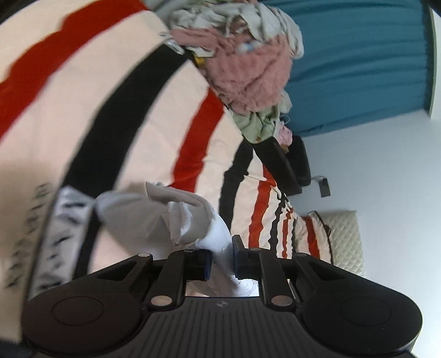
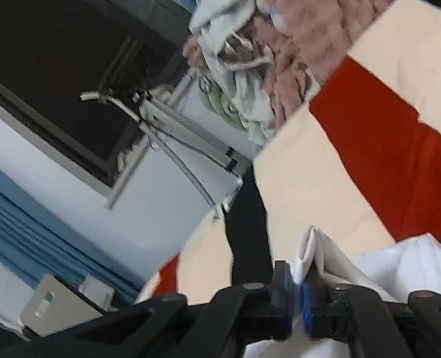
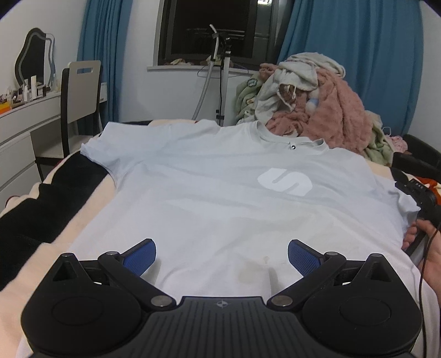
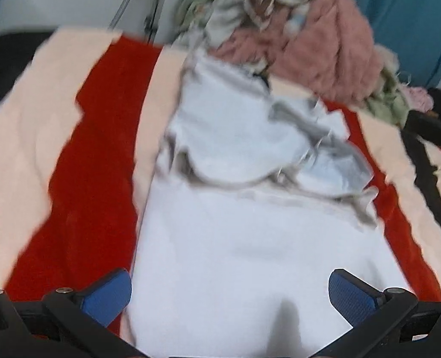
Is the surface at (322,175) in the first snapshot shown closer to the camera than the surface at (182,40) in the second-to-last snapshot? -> no
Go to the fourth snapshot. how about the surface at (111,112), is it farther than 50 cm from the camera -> no
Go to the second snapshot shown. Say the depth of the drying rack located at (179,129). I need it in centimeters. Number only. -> 136.6
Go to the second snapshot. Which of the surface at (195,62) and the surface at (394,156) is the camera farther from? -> surface at (195,62)
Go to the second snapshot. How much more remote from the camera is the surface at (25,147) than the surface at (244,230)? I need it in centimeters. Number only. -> 135.7
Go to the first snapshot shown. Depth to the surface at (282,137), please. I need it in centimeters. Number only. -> 160.7
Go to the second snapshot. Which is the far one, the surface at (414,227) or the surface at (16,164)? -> surface at (16,164)
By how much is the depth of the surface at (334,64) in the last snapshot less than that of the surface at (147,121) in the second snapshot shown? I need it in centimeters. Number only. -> 41.6
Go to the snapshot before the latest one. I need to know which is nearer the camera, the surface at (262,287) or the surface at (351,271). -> surface at (351,271)
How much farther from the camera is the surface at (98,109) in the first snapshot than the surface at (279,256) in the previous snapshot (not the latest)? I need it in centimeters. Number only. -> 4.9
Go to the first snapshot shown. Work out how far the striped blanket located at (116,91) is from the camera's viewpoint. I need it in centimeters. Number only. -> 29.7
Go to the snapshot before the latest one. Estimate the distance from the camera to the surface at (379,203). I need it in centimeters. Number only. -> 31.3
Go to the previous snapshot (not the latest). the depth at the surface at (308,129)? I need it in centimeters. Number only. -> 94.9
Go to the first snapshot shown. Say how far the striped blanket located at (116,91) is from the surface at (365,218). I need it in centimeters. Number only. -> 174.2
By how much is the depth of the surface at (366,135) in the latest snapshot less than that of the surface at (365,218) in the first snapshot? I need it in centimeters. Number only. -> 77.7
